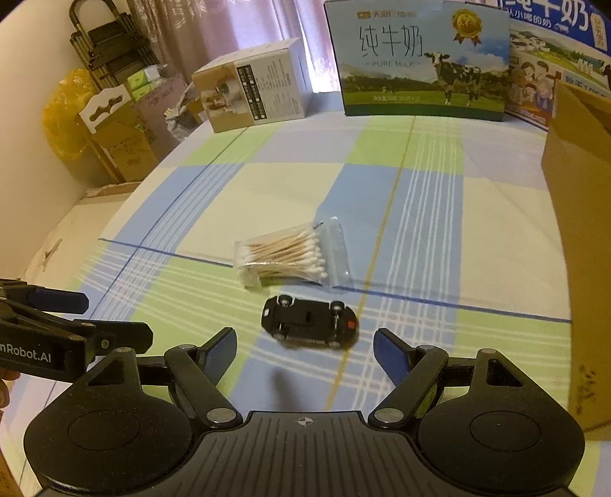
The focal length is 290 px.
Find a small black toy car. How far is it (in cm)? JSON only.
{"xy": [309, 322], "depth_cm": 19.9}
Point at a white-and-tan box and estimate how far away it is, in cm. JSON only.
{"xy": [251, 87], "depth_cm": 41.2}
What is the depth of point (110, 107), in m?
1.028
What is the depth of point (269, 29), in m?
1.057
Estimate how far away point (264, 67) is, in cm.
37.9
